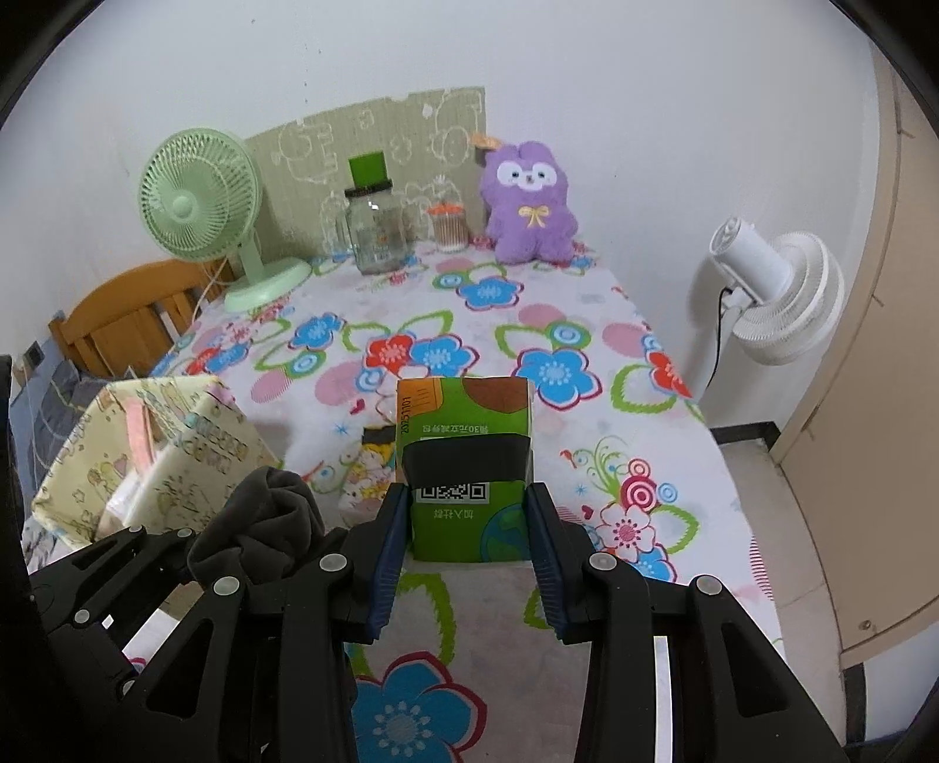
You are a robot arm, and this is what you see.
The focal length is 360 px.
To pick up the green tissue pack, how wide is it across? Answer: ~46 millimeters
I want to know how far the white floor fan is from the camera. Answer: ~457 millimeters
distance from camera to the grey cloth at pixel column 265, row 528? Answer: ~94 millimeters
